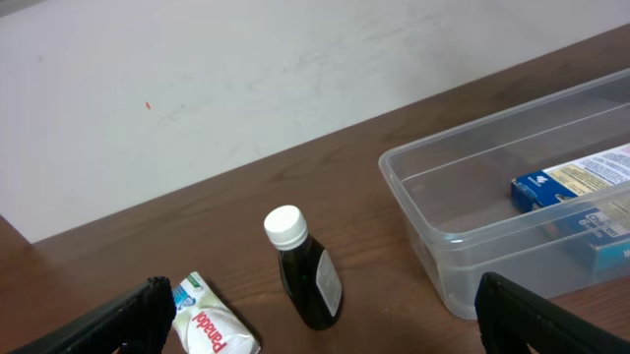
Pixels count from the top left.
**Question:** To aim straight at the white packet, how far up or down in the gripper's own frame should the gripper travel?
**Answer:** 16.8 cm down.

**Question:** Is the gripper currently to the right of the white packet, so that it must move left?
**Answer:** Yes.

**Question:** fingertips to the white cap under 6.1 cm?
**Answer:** No.

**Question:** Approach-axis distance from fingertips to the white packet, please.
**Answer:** Approximately 11.8 cm.

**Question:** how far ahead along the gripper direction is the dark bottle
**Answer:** Approximately 11.9 cm.

